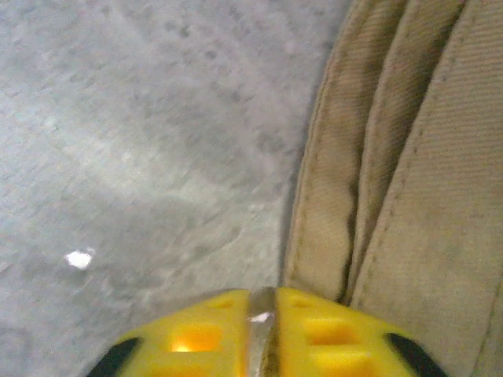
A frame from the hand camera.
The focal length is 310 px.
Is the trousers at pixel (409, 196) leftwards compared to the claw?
no
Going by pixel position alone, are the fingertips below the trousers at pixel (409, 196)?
yes
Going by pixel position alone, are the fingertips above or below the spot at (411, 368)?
above
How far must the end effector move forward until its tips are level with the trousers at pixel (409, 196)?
1.3 cm
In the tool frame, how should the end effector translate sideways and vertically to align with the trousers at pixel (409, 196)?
4.4 cm right, 3.0 cm up
